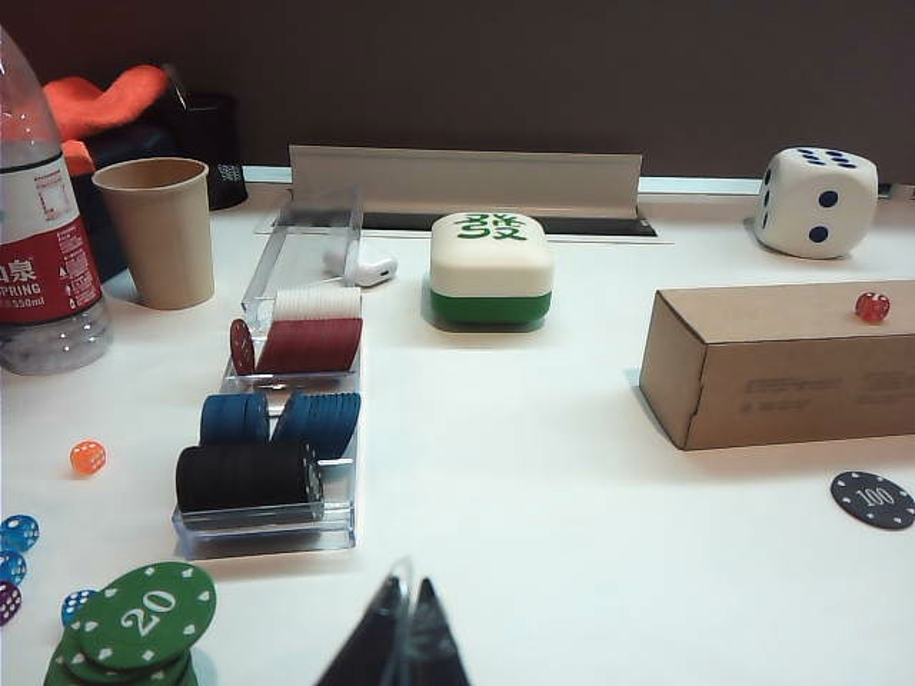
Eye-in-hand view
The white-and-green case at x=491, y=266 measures 8.4 cm across.
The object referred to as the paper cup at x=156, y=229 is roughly 11.0 cm long.
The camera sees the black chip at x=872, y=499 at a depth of 32.3 cm.
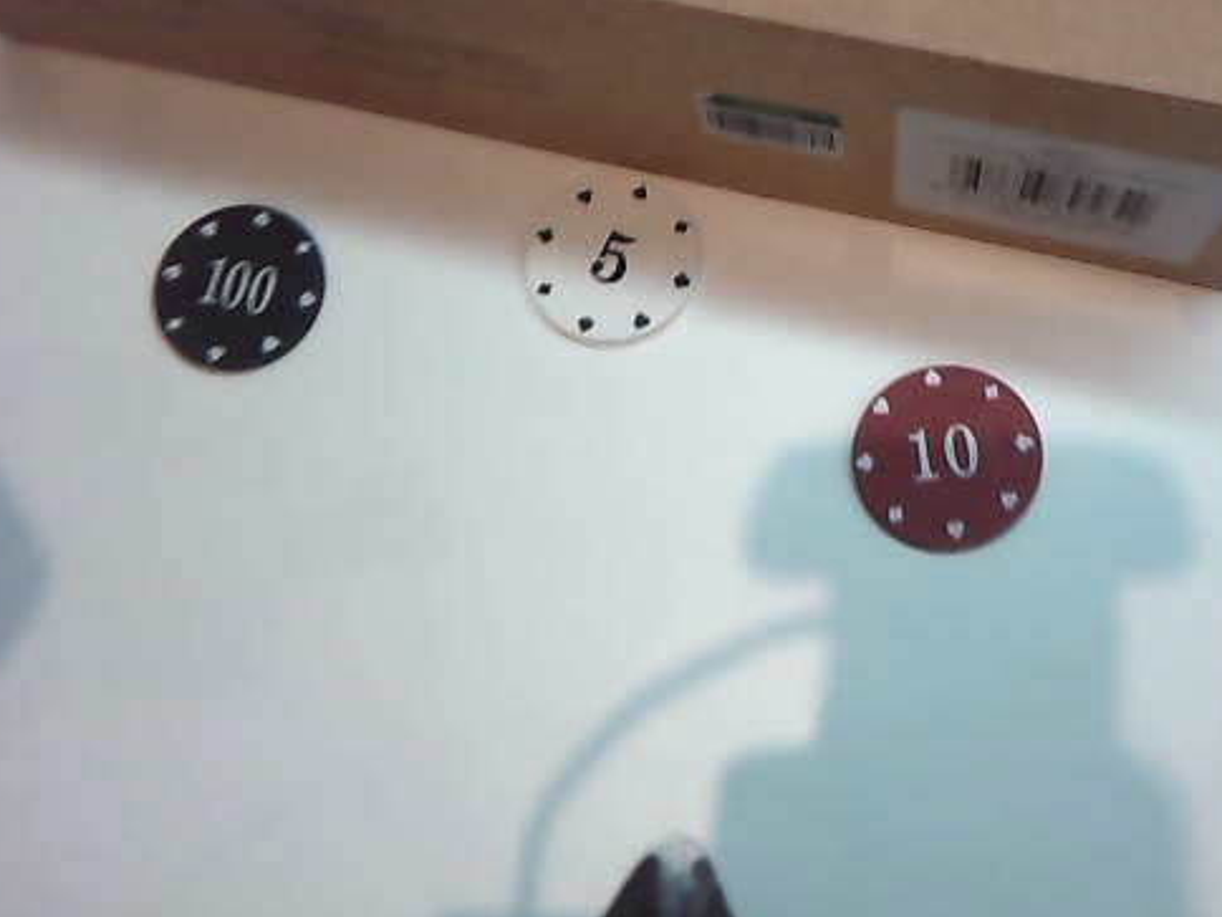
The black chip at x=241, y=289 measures 3.9 cm across.
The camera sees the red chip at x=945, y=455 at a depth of 23.6 cm.
